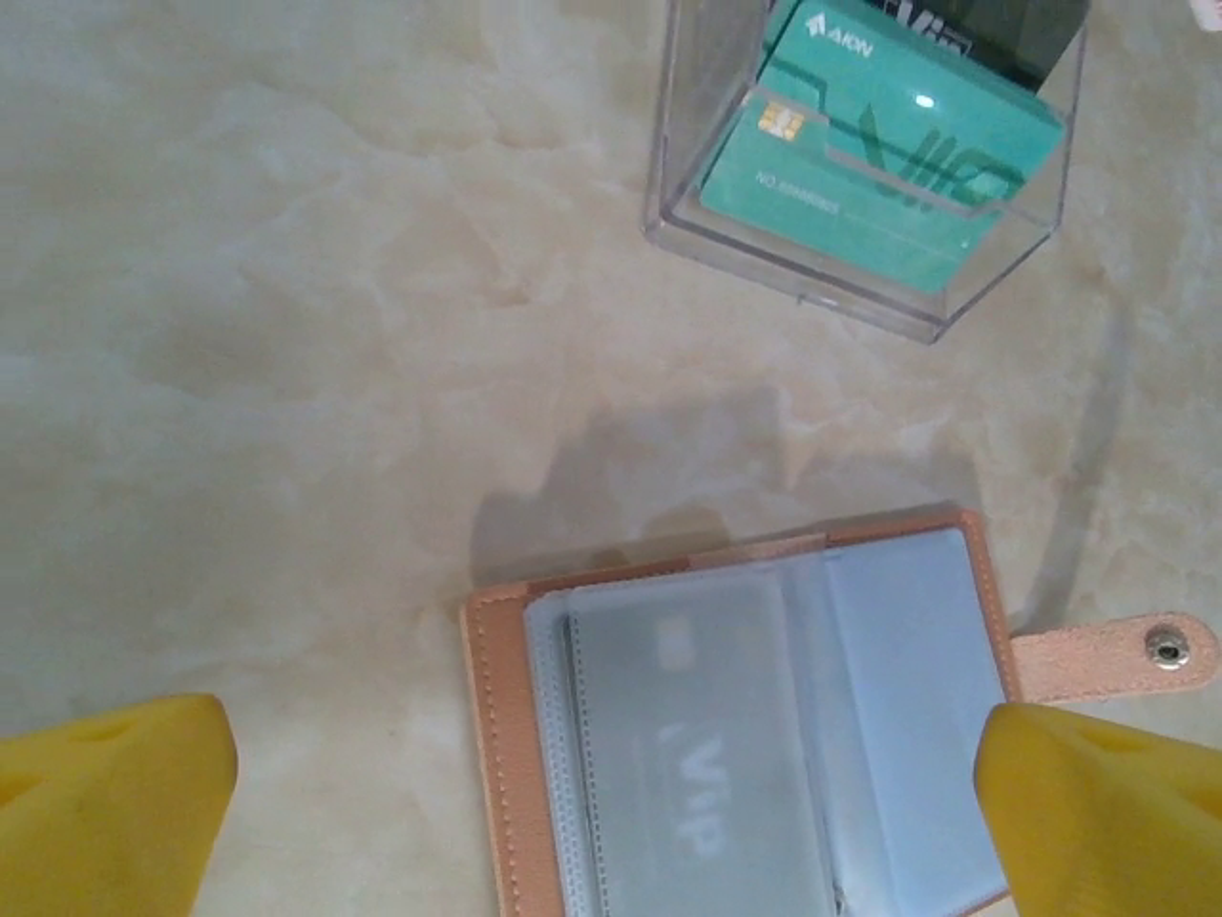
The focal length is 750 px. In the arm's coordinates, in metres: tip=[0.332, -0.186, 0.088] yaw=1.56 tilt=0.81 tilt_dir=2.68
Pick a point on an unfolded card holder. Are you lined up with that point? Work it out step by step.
Unfolded card holder: at (501, 767)
Spot straight below the gripper: (453, 706)
Gap right in the picture ≈ 0.010 m
Gap up in the picture ≈ -0.012 m
Picture right, in the arm's axes = (cos(yaw), sin(yaw)) = (cos(1.56), sin(1.56)) = (0.011, 1.000)
Picture up, in the arm's axes = (-sin(yaw), cos(yaw)) = (-1.000, 0.011)
Move = gap right × picture right + gap up × picture up = 0.010 × (0.011, 1.000) + (-0.012) × (-1.000, 0.011) = (0.012, 0.010) m
Target = tip + move = (0.332, -0.186) + (0.012, 0.010) = (0.344, -0.176) m
Distance to move = √(0.012² + 0.010²) = 0.016 m
Lined up (within 0.02 m)? 0.016 < 0.02, so yes
